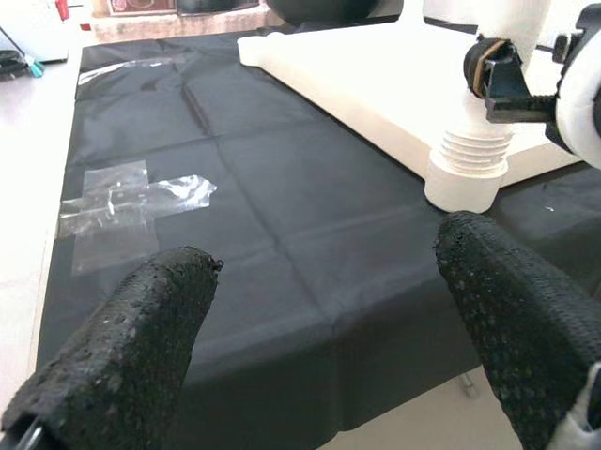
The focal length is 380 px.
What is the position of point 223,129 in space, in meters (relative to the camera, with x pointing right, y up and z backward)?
(-0.092, 0.107, -0.427)

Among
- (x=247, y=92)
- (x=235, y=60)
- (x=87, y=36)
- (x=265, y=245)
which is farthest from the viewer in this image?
(x=87, y=36)

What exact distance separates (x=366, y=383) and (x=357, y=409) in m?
0.024

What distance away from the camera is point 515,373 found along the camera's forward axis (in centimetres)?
7.0

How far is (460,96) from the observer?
25.9 centimetres

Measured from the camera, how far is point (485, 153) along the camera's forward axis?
0.857 ft

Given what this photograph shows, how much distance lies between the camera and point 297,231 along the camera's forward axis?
28.4 centimetres

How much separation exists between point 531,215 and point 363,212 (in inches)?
5.07

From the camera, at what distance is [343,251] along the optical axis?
0.872 feet

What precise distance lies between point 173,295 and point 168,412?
2.2 centimetres

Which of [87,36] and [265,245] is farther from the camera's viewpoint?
[87,36]

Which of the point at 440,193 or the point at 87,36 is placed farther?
the point at 87,36

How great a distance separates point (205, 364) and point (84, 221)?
0.169 meters

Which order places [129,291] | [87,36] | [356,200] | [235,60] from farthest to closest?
[87,36] > [235,60] > [356,200] > [129,291]

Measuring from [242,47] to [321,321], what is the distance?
550 mm

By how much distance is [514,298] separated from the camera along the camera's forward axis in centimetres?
7.0

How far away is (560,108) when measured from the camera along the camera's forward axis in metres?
0.155

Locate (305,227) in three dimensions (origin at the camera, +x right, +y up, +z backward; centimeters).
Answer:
(0.0, -0.2, -28.7)

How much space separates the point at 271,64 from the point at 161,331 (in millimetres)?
583

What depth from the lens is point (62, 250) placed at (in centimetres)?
26.6

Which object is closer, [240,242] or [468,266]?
[468,266]

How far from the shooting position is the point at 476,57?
0.210 m

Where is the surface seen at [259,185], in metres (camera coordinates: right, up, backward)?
(-0.040, 0.035, -0.335)
